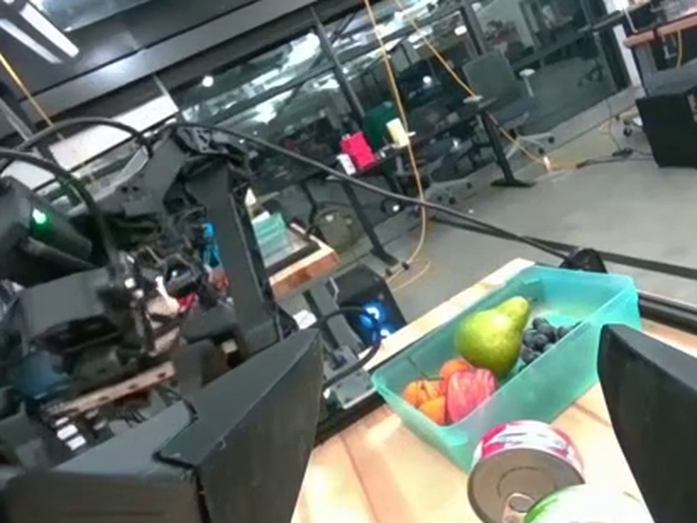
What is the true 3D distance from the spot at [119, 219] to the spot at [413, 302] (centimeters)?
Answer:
Around 298.0 cm
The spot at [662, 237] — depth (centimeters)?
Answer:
Around 254.0 cm
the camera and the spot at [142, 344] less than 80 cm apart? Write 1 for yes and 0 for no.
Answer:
1
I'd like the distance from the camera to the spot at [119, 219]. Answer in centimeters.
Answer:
Around 48.8 cm
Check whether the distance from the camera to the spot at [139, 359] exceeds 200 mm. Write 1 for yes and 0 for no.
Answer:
1
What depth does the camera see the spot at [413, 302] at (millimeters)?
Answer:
Around 3393 mm
